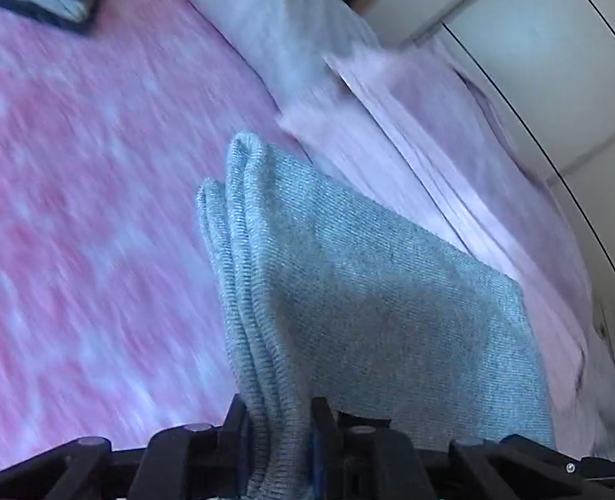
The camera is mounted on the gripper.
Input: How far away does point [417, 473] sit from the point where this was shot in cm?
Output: Approximately 8.1 centimetres.
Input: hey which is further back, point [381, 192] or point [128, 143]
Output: Point [381, 192].
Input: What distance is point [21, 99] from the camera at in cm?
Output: Approximately 46.1 centimetres.
